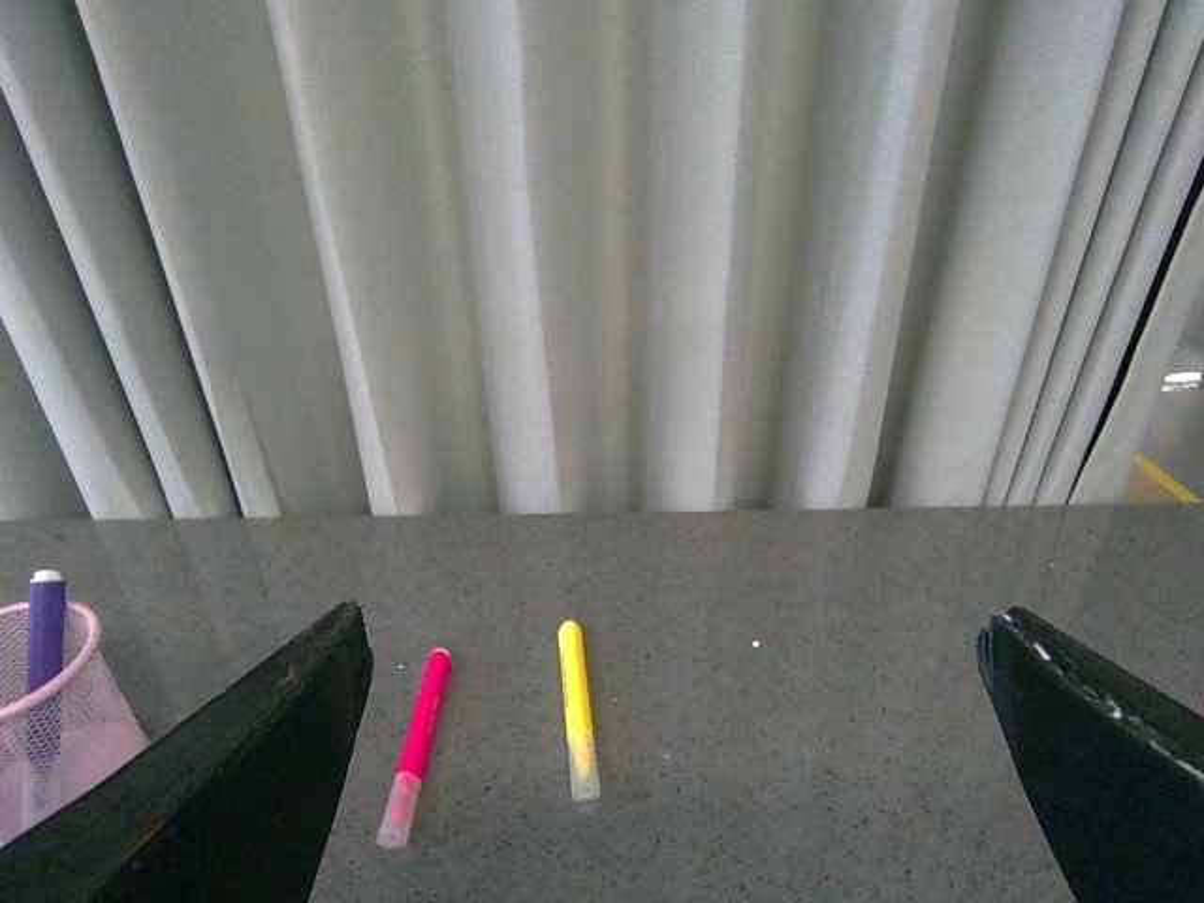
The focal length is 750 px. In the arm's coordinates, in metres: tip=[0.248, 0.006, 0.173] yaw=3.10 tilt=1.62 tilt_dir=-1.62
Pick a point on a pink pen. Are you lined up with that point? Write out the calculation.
Pink pen: pixel (416, 753)
Going straight down, the gripper lands: below the image
Offset right in the image ≈ -0.120 m
Offset up in the image ≈ 0.221 m
Image right, in the arm's axes = (cos(yaw), sin(yaw)) = (cos(3.10), sin(3.10)) = (-0.999, 0.042)
Image up, in the arm's axes = (-sin(yaw), cos(yaw)) = (-0.042, -0.999)
Move = offset right × image right + offset up × image up = -0.120 × (-0.999, 0.042) + 0.221 × (-0.042, -0.999) = (0.111, -0.226) m
New position = tip + move = (0.248, 0.006) + (0.111, -0.226) = (0.359, -0.220) m
Distance to move = √(0.111² + (-0.226)²) = 0.252 m
Lined up (within 0.02 m)? 0.252 ≥ 0.02, so no
